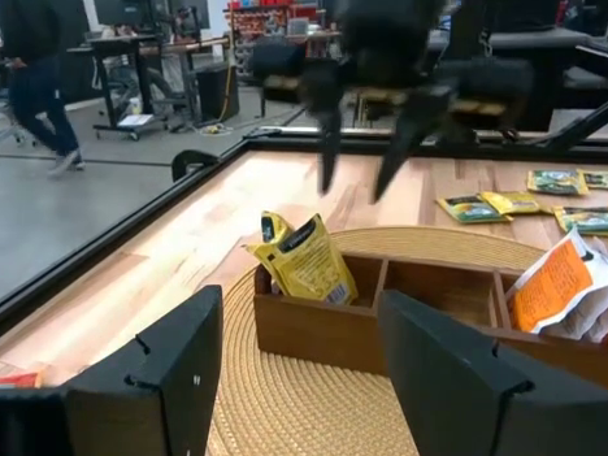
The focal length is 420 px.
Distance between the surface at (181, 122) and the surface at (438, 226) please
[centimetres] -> ~437.5 centimetres
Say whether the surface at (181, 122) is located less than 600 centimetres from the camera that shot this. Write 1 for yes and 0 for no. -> 1
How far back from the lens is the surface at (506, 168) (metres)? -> ~0.635 metres
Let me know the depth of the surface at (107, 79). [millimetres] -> ~4037 millimetres
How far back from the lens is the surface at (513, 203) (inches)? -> ~20.6 inches
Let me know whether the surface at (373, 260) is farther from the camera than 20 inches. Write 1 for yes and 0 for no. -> 0
